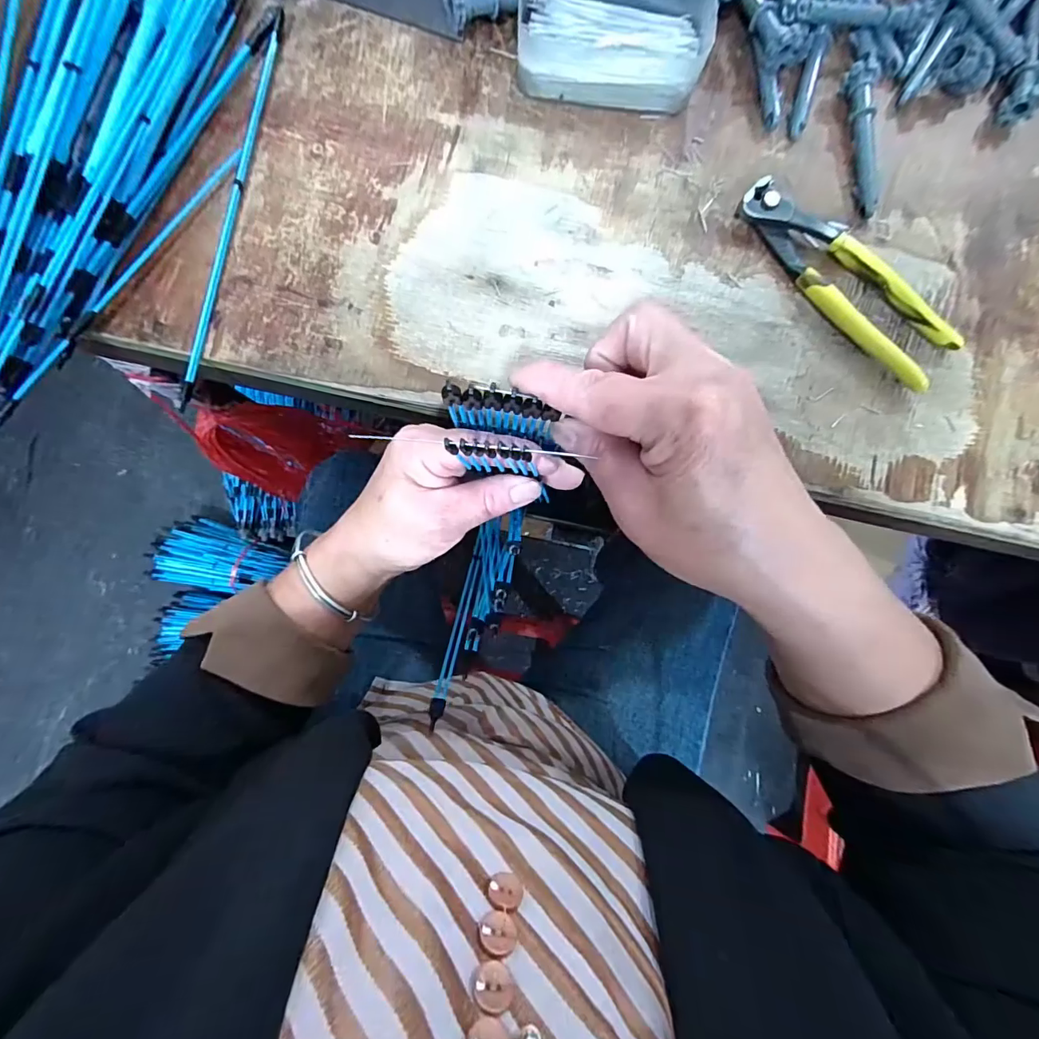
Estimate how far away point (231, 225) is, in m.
0.29
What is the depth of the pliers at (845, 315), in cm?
30.3
